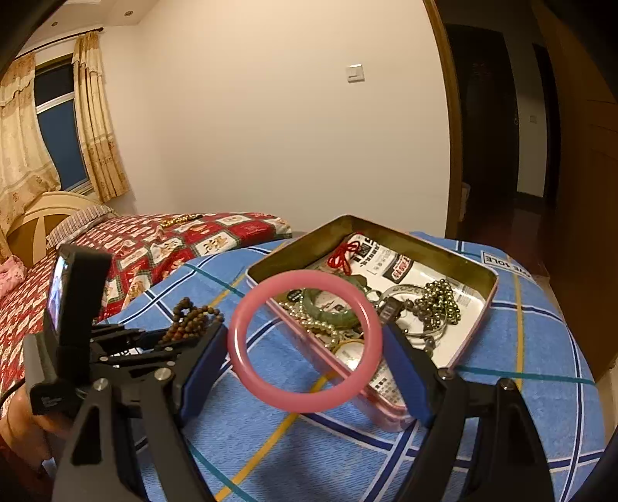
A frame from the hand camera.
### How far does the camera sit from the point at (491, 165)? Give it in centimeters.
176.4cm from the camera.

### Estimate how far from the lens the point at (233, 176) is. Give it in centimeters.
Depth: 153.6cm.

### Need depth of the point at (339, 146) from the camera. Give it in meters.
1.125m, roughly.

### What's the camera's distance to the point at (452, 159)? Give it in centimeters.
That's 88.5cm.

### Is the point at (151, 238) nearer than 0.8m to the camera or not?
yes

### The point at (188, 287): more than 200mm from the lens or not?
yes

